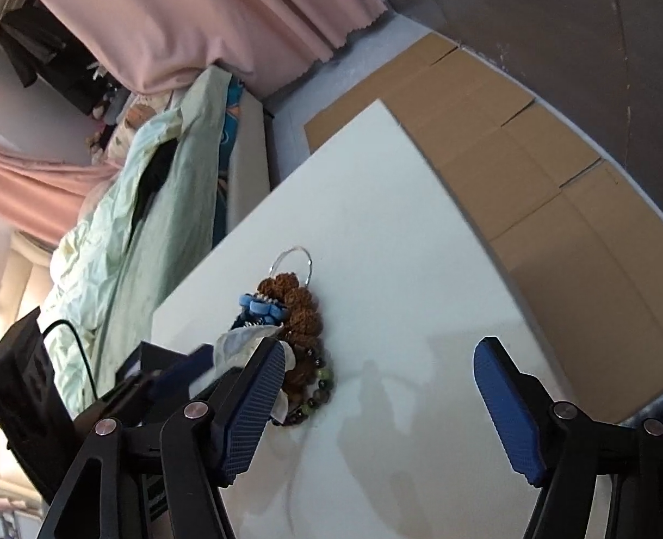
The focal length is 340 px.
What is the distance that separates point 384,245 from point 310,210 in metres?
0.10

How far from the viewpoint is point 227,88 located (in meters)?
1.25

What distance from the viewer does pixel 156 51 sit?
1145 millimetres

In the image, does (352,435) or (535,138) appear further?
(535,138)

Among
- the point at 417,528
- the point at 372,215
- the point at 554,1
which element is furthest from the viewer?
the point at 554,1

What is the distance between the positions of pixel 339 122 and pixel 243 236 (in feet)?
3.21

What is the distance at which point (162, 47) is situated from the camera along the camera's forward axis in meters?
1.14

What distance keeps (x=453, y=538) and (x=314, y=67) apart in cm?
191.2

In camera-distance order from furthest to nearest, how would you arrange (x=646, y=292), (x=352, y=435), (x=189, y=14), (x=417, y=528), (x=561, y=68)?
(x=189, y=14), (x=561, y=68), (x=646, y=292), (x=352, y=435), (x=417, y=528)

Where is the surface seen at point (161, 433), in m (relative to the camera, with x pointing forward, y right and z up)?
(0.069, -0.044, -0.041)

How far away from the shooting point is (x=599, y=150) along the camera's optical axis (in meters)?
0.50

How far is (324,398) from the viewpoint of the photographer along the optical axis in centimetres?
20.3

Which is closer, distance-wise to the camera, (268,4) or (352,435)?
(352,435)

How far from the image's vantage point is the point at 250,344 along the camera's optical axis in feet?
0.66

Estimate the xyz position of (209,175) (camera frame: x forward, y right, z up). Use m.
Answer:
(0.832, -0.331, 0.244)

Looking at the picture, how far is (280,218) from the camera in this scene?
318 mm

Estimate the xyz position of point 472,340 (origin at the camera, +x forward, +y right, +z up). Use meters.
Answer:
(0.154, 0.070, -0.036)

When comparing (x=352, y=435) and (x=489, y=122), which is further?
(x=489, y=122)

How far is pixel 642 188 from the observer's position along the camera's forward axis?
1.372 feet

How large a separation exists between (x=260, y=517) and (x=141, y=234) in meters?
0.74

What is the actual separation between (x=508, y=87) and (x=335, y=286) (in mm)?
837

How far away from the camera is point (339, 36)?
1335 millimetres

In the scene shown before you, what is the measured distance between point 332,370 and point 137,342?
440 mm
